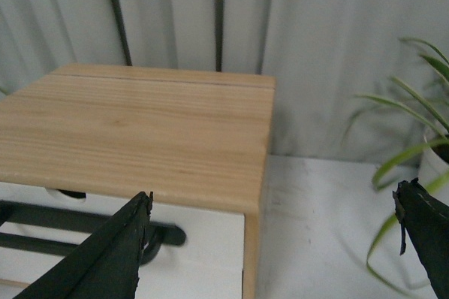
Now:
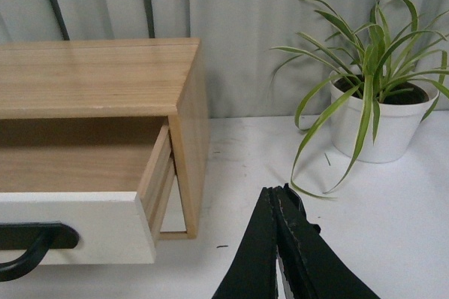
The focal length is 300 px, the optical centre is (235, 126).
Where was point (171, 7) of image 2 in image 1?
[245, 37]
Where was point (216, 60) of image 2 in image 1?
[287, 97]
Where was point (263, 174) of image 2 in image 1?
[330, 243]
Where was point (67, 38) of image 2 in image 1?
[129, 62]
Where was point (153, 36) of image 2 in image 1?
[220, 66]
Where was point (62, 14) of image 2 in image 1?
[127, 37]
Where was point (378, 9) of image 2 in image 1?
out of view
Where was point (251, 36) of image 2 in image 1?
[333, 76]
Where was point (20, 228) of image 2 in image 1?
out of view
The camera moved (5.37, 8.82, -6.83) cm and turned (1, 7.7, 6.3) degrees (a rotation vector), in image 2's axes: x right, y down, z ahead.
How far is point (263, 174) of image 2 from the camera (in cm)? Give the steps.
Same point in image 1: (330, 243)
Lens distortion: small
Without the rotation = (330, 243) rotated by (-1, -7.7, -6.3) degrees = (300, 236)
Shift in y = 236 − 174 = 62 px
Pixels from centre = 236 − 126 = 110 px
Depth = (focal length × move down − pixels from centre × move ahead) / shift = (300 × 8.82 − 110 × (-6.83)) / 62 = (2646 − (-751.3)) / 62 = 3397.3 / 62 = 54.8 cm
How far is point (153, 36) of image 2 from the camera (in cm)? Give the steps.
Same point in image 1: (220, 66)
Lens distortion: small
Without the rotation = (220, 66) rotated by (-1, -7.7, -6.3) degrees = (173, 75)
Shift in y = 75 − 36 = 39 px
Pixels from centre = 75 − 126 = -51 px
Depth = (focal length × move down − pixels from centre × move ahead) / shift = (300 × 8.82 − (-51) × (-6.83)) / 39 = (2646 − 348.33) / 39 = 2297.67 / 39 = 58.9 cm
